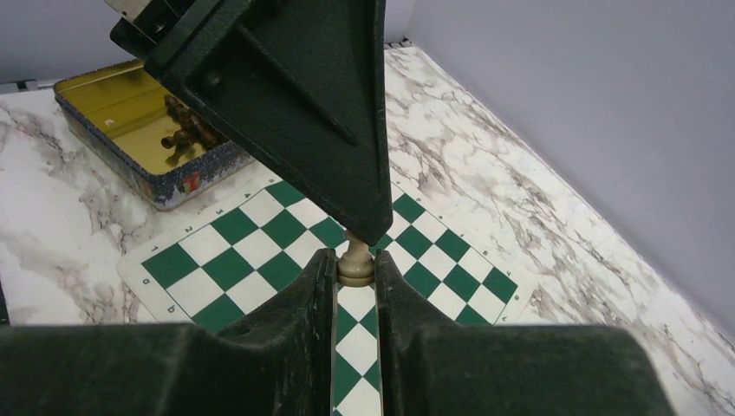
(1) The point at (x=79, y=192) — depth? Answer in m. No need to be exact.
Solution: 0.38 m
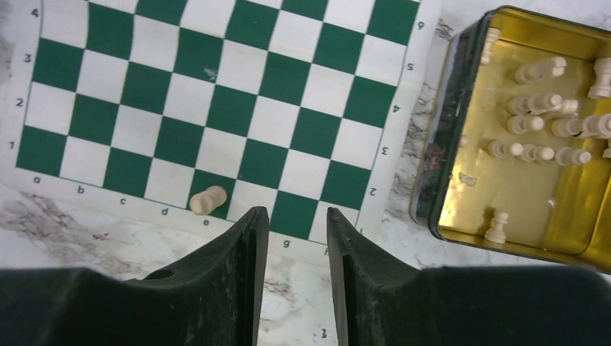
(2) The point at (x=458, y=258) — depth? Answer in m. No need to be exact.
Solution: 0.29 m
